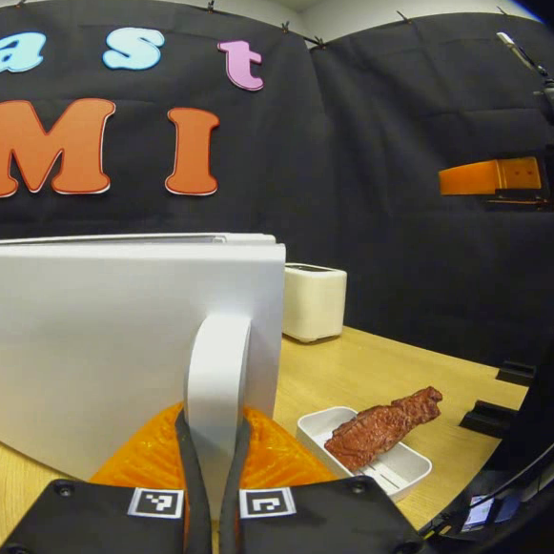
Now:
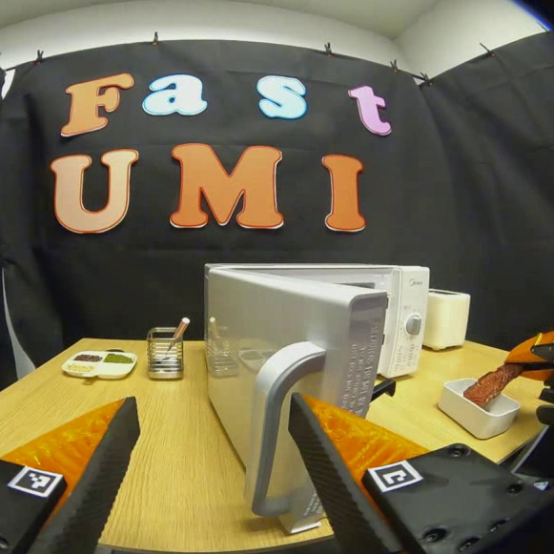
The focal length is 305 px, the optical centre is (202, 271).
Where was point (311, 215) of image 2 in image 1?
[147, 176]
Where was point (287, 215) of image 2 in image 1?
[114, 178]
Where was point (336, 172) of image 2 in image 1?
[183, 127]
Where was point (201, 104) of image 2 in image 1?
[36, 59]
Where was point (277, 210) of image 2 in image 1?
[102, 171]
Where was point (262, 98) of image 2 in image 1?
[109, 50]
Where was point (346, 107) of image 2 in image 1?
[211, 59]
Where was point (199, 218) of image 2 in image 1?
[8, 186]
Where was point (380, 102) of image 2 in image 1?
[256, 58]
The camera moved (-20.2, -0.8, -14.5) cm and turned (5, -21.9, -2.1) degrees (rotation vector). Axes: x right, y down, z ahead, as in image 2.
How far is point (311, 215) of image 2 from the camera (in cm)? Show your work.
In image 1: (147, 176)
Lens distortion: too large to triangulate
Depth by eye ≈ 96.1 cm
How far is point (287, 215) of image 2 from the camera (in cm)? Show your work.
In image 1: (114, 178)
Lens distortion: too large to triangulate
Depth by eye ≈ 95.9 cm
